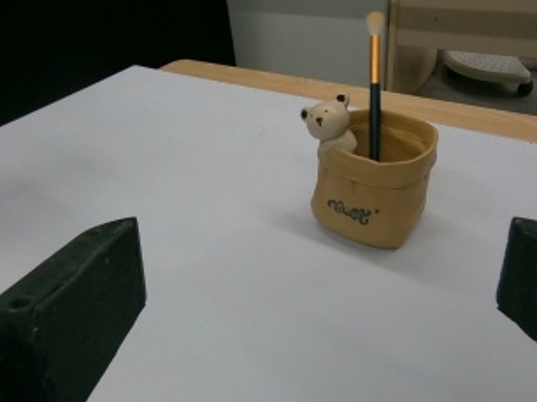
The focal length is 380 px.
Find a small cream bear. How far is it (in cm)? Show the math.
Location: (325, 118)
Edges: (324, 103), (332, 148)
Apparent span = sqrt((332 - 324)**2 + (148 - 103)**2) = 46 px
Actual span ~ 2.8 cm
Depth = focal length * actual span / apparent span = 380 * 2.8 / 46 = 23.1 cm
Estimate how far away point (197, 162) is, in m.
0.395
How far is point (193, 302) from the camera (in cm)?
25.7
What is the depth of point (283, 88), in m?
0.560
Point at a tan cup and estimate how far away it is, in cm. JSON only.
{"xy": [369, 193], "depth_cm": 24.4}
